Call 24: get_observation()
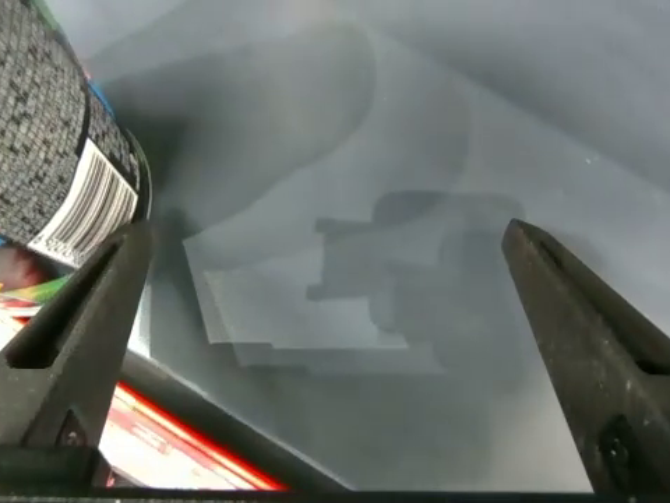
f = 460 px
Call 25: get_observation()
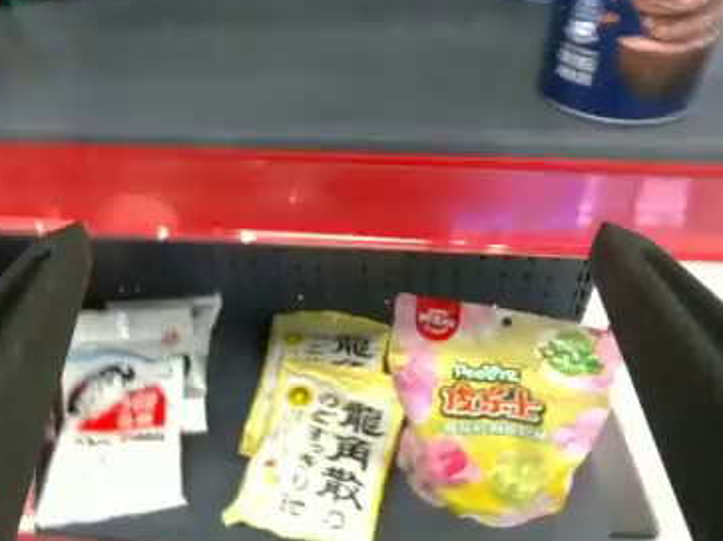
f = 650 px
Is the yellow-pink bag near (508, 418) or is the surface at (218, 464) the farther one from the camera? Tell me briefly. The surface at (218, 464) is more distant.
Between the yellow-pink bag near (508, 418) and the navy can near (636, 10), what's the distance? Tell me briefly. About 35.5 centimetres, straight-line.
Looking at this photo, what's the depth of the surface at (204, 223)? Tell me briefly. Depth: 27.6 centimetres.
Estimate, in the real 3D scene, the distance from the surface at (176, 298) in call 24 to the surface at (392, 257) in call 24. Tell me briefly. Close to 6.7 centimetres.
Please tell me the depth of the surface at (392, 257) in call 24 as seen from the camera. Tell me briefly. Looks like 14.8 centimetres.
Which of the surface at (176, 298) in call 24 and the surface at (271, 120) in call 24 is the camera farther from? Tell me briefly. That's the surface at (271, 120) in call 24.
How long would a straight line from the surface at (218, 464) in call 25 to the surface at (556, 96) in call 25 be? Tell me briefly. roughly 47.7 centimetres
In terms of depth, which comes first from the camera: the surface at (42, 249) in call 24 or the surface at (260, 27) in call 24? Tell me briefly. The surface at (42, 249) in call 24 is nearer.
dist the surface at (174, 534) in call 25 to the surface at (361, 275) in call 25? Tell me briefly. Somewhere around 32.3 centimetres.
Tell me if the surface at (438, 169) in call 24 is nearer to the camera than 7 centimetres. no
